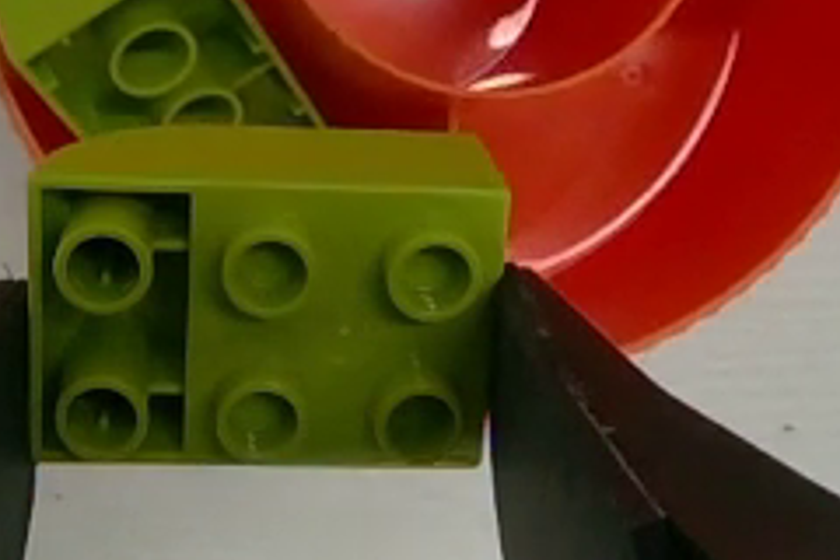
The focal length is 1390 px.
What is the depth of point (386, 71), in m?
0.194
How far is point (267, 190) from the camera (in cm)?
13.3
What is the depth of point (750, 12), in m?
0.265
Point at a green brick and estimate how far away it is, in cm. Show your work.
Pixel: (250, 292)
Edge pixels: (31, 290), (486, 299)
Apparent size = sqrt((486 - 31)**2 + (299 - 290)**2) = 455 px
True size ~ 4.5 cm
Depth = focal length * true size / apparent size = 1390 * 4.5 / 455 = 13.7 cm
